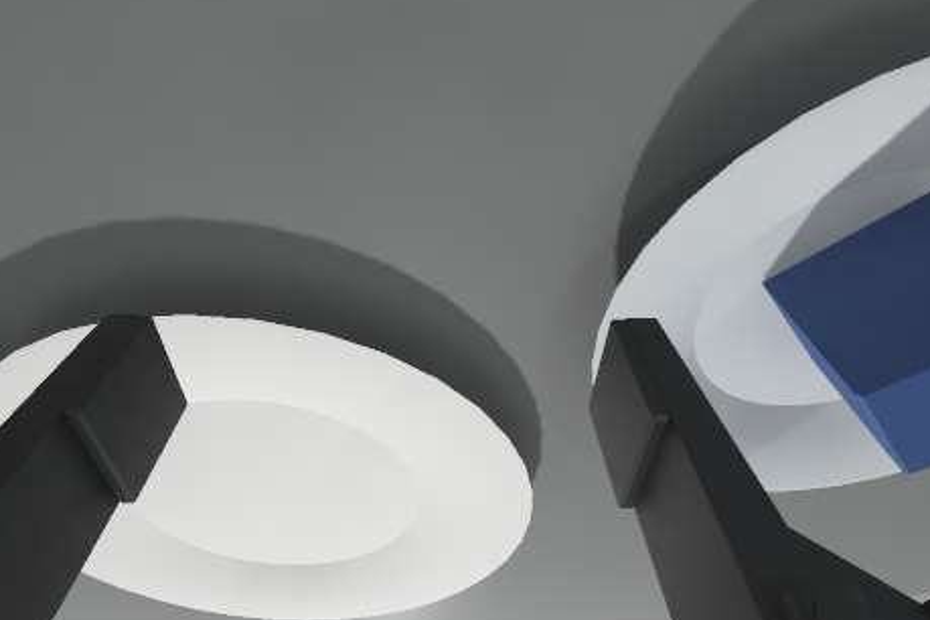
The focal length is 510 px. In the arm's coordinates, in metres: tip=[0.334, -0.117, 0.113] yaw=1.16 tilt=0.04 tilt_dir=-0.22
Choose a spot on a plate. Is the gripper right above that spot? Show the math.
Plate: at (768, 236)
Spot straight below the gripper: (404, 190)
Error right in the image ~ 0.109 m
Error up in the image ~ -0.012 m
Image right, in the arm's axes = (cos(yaw), sin(yaw)) = (cos(1.16), sin(1.16)) = (0.399, 0.917)
Image up, in the arm's axes = (-sin(yaw), cos(yaw)) = (-0.917, 0.399)
Move = error right * image right + error up * image up = 0.109 * (0.399, 0.917) + (-0.012) * (-0.917, 0.399) = (0.054, 0.095) m
Goal = tip + move = (0.334, -0.117) + (0.054, 0.095) = (0.388, -0.022) m
Length of the move = sqrt(0.054**2 + 0.095**2) = 0.109 m
Lined up (within 0.02 m)? 0.109 >= 0.02, so no
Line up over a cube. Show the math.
Cube: at (886, 327)
Spot straight below the gripper: (404, 190)
Error right in the image ~ 0.125 m
Error up in the image ~ -0.019 m
Image right, in the arm's axes = (cos(yaw), sin(yaw)) = (cos(1.16), sin(1.16)) = (0.399, 0.917)
Image up, in the arm's axes = (-sin(yaw), cos(yaw)) = (-0.917, 0.399)
Move = error right * image right + error up * image up = 0.125 * (0.399, 0.917) + (-0.019) * (-0.917, 0.399) = (0.067, 0.107) m
Goal = tip + move = (0.334, -0.117) + (0.067, 0.107) = (0.401, -0.010) m
Length of the move = sqrt(0.067**2 + 0.107**2) = 0.126 m
Lined up before moving (within 0.02 m)? 0.126 >= 0.02, so no
